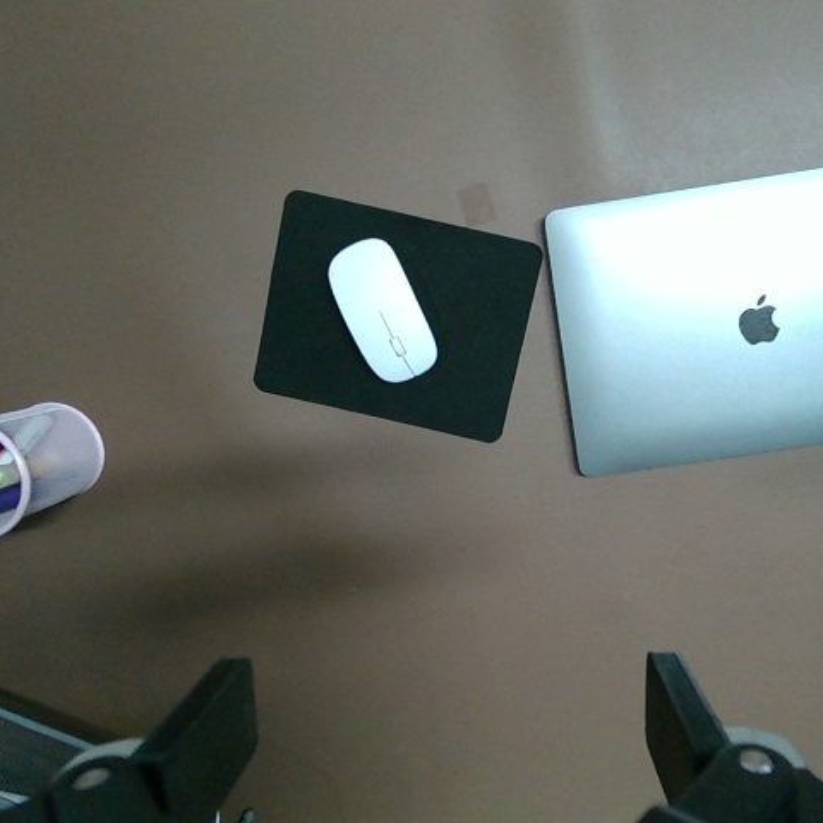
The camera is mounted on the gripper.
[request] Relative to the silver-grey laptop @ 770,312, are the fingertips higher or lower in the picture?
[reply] Lower.
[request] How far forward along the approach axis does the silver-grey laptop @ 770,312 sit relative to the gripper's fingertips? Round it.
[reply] 36 cm.
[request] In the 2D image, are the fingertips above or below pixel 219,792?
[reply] Above.
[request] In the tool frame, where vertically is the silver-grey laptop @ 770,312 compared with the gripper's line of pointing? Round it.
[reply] Up 11 cm.
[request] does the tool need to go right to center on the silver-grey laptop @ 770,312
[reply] Yes.
